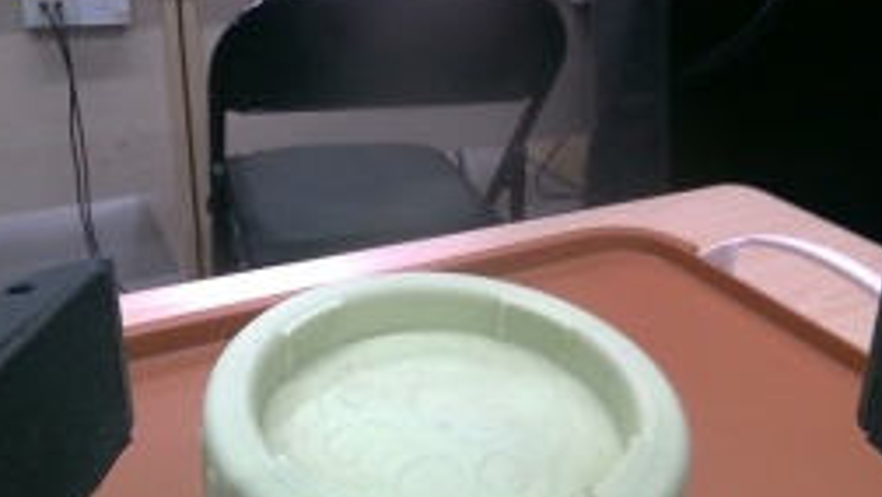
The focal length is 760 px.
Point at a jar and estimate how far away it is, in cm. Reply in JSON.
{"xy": [446, 435], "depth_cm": 12.9}
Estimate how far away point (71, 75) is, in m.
1.327
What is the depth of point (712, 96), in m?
1.549
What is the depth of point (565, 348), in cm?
14.6
